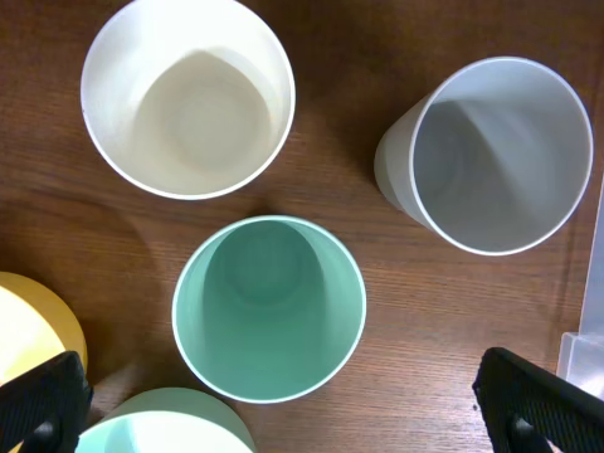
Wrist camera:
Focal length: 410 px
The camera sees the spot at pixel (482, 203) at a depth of 0.219 meters.
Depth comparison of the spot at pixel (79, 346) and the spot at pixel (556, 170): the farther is the spot at pixel (79, 346).
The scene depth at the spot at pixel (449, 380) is 0.267 meters.
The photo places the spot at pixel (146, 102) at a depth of 0.193 meters.
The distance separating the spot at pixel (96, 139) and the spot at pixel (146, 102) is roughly 0.055 meters.
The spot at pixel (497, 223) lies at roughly 0.195 meters from the camera.
